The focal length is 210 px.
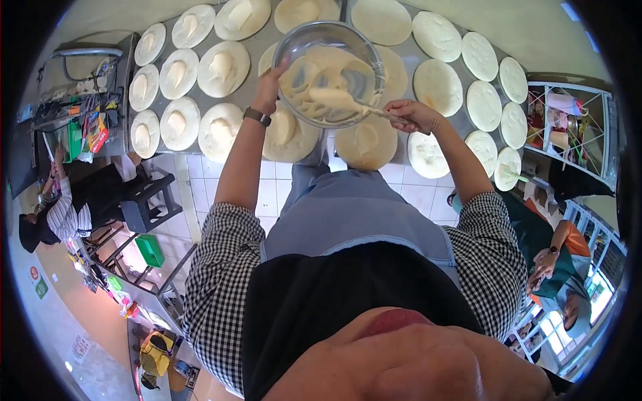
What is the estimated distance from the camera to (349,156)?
24.32 inches

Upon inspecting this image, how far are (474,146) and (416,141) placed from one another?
258 mm

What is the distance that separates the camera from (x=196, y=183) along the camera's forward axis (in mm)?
1442

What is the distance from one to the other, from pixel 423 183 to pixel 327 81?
46.76 inches

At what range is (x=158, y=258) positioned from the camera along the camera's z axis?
1736 mm

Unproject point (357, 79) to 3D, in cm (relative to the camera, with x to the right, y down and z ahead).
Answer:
(9.7, -30.9, 46.7)

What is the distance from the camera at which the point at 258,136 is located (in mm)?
366

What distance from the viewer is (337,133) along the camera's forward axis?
590 mm

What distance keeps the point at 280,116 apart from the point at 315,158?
16.9 centimetres

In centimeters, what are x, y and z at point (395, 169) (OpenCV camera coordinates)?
(52.3, -19.7, 135.6)

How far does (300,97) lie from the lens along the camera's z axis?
0.45 meters

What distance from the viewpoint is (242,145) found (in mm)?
351

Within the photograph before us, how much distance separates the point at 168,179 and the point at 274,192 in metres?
0.99

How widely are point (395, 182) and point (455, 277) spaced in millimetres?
1277

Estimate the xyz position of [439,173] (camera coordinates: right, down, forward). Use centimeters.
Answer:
(42.1, -8.7, 63.7)

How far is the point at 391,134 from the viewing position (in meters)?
0.58

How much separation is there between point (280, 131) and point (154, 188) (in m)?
1.59

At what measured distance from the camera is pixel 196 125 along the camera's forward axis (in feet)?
1.92
